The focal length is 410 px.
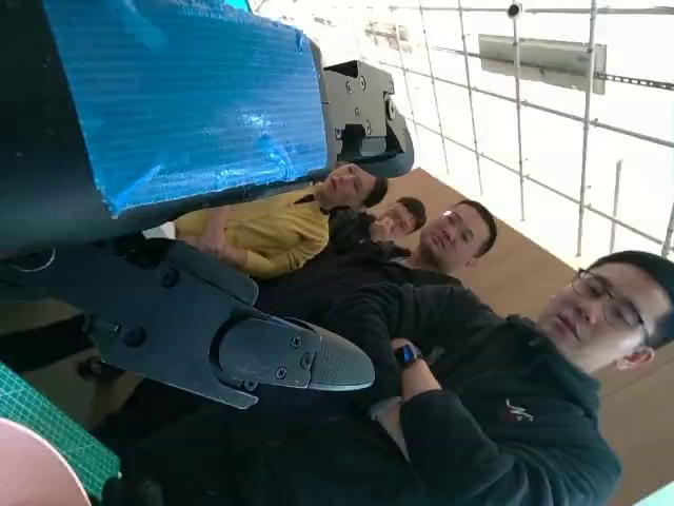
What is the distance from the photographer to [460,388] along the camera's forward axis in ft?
2.232

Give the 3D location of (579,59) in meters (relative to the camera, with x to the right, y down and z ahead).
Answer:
(1.583, -1.271, 2.650)

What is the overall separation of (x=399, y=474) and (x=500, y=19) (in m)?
3.443

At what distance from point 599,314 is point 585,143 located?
2756 mm

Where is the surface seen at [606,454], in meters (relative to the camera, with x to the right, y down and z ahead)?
(0.384, 0.283, 0.581)

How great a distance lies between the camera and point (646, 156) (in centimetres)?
256.1

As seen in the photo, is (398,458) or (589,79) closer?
(398,458)

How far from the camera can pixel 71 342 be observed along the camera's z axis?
1357 mm

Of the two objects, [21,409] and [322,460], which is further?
[322,460]

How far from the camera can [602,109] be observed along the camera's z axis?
267.8cm

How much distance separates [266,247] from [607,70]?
8.363ft

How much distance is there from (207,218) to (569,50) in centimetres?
272.3

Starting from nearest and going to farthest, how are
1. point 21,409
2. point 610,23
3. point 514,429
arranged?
point 21,409, point 514,429, point 610,23

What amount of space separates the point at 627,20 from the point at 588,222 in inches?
56.86

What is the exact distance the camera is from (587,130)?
2850mm

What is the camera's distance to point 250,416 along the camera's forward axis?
2.387 feet

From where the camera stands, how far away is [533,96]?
3159mm

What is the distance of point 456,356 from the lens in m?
0.733

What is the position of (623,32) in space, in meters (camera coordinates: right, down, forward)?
(1.652, -1.280, 2.344)

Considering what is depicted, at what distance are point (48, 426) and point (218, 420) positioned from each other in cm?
33.4

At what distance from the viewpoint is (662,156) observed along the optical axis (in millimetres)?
2468

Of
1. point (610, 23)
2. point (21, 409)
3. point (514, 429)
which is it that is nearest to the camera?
point (21, 409)

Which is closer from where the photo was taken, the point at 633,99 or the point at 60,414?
the point at 60,414
